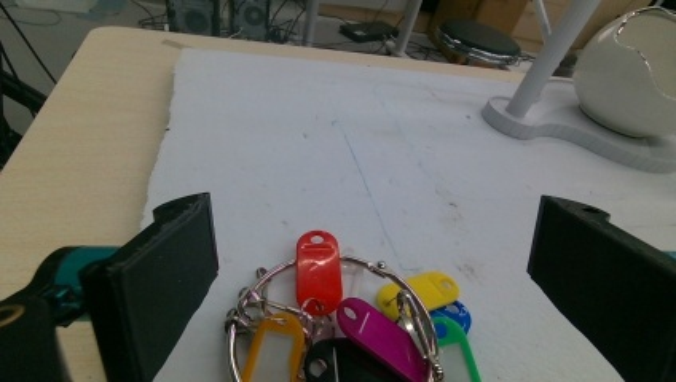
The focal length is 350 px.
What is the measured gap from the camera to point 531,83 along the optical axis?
32.3cm

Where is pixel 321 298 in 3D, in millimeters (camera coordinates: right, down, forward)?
(-8, 50, 160)

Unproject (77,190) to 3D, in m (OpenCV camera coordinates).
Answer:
(-0.162, -0.001, 0.213)

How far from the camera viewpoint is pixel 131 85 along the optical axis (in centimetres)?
30.5

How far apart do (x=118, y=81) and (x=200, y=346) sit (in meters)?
0.264

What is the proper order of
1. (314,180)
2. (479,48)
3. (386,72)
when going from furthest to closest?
(479,48) > (386,72) > (314,180)

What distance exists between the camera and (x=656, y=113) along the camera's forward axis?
32.9cm

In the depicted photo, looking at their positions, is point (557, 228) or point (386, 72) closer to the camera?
point (557, 228)

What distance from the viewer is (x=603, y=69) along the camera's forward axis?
1.125 ft

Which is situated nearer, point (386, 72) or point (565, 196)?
point (565, 196)

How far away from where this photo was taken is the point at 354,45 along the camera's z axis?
2.155 metres

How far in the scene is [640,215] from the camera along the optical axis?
290 mm

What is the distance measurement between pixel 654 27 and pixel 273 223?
17.36 inches

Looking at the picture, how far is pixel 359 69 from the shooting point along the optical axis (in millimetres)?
378

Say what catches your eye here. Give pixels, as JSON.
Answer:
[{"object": "key ring", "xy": [364, 330]}]

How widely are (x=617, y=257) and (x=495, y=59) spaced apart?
1300mm

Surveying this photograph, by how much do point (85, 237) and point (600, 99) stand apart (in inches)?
18.14

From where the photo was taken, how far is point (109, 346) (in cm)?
5.6
